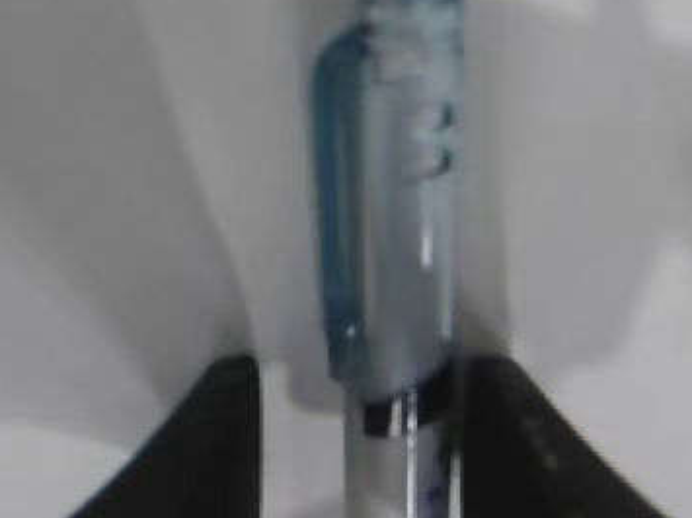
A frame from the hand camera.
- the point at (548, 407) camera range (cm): 10.4
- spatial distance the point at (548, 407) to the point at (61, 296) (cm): 5.5
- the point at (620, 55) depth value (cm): 9.8
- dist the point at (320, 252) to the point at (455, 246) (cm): 1.5
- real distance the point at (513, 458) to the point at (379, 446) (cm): 2.1
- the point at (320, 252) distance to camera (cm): 10.5
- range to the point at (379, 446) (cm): 11.2
